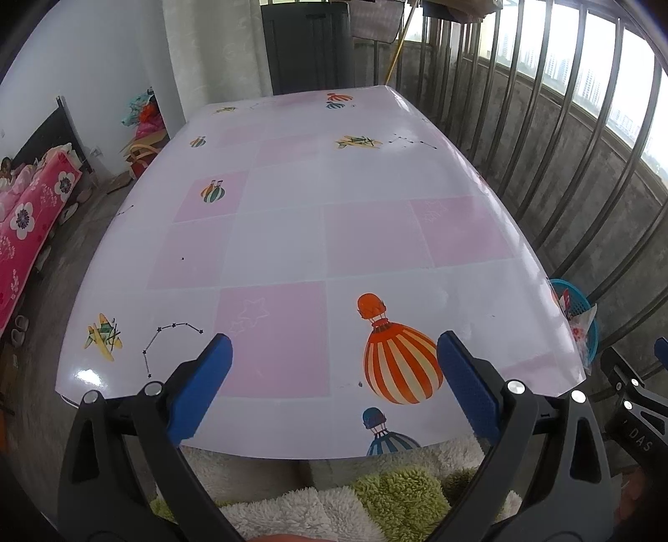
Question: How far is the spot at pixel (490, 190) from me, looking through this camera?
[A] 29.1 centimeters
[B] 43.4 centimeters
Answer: [A] 29.1 centimeters

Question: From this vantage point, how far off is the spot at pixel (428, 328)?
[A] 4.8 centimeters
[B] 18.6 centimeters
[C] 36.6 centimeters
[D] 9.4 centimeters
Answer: [B] 18.6 centimeters

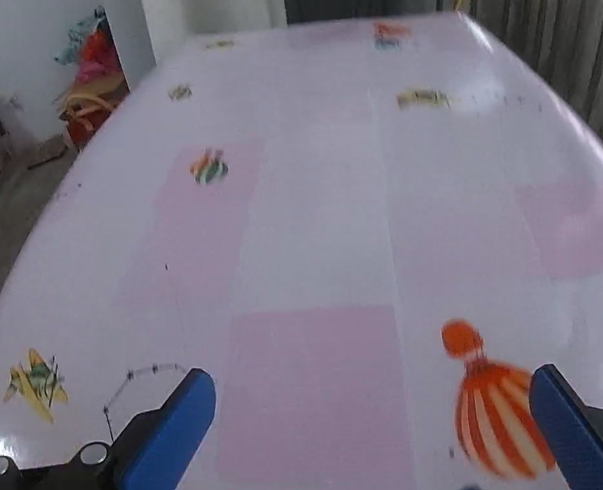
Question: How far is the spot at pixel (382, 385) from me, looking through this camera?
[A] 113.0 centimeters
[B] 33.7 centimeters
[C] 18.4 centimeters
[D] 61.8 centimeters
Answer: [C] 18.4 centimeters

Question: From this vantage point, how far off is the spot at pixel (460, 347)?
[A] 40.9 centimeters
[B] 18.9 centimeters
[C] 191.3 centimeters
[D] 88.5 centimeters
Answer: [B] 18.9 centimeters

